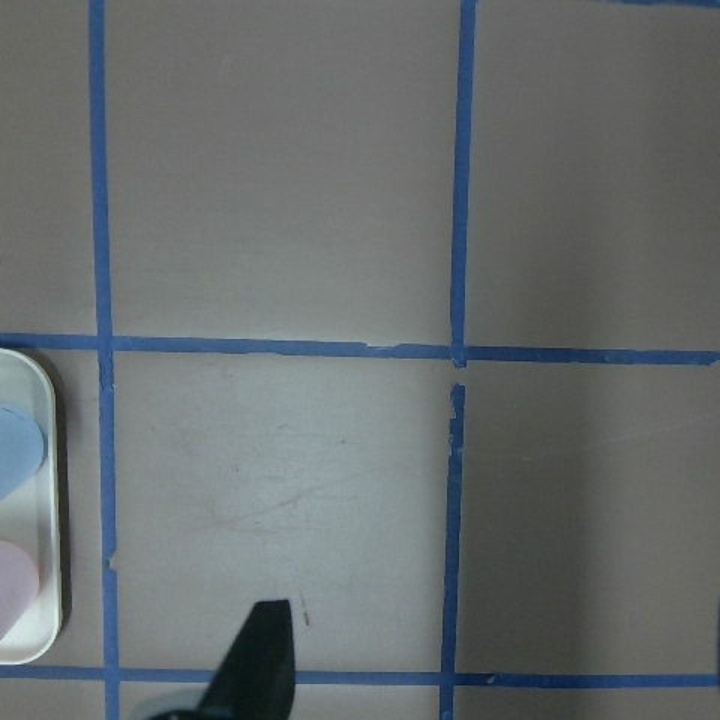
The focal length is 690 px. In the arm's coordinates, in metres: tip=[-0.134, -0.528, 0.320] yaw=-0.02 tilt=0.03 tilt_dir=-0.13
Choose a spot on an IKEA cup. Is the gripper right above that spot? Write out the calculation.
IKEA cup: at (2, 438)
Where the gripper would land: (453, 395)
Error right in the picture: about -0.274 m
Error up in the picture: about -0.014 m
Picture right, in the arm's axes = (cos(yaw), sin(yaw)) = (cos(-0.02), sin(-0.02)) = (1.000, -0.020)
Picture up, in the arm's axes = (-sin(yaw), cos(yaw)) = (0.020, 1.000)
Move = error right * picture right + error up * picture up = -0.274 * (1.000, -0.020) + (-0.014) * (0.020, 1.000) = (-0.274, -0.009) m
Goal = tip + move = (-0.134, -0.528) + (-0.274, -0.009) = (-0.408, -0.537) m
Distance to move = sqrt((-0.274)^2 + (-0.009)^2) = 0.274 m
Lined up (within 0.02 m)? 0.274 >= 0.02, so no
